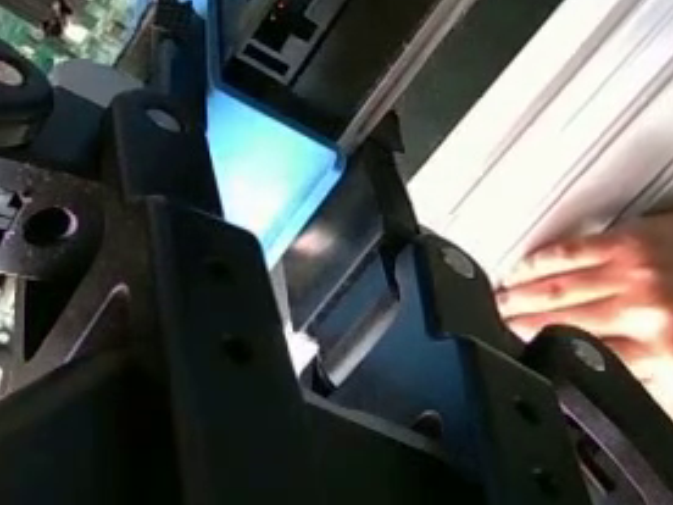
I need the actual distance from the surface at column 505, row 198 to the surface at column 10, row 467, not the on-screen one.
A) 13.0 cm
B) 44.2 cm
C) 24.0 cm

B) 44.2 cm

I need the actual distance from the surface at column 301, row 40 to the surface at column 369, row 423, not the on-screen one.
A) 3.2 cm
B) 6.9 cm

B) 6.9 cm

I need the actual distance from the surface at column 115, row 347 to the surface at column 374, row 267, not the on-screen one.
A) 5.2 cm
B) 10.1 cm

A) 5.2 cm

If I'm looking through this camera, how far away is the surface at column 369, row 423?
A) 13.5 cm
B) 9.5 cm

B) 9.5 cm

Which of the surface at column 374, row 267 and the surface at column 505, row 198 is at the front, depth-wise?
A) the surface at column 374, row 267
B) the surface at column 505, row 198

A) the surface at column 374, row 267

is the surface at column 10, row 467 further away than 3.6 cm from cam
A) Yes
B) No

A) Yes

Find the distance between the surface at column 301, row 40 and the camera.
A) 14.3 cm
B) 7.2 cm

A) 14.3 cm

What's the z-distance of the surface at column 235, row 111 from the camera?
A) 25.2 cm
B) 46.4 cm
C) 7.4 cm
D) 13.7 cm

D) 13.7 cm

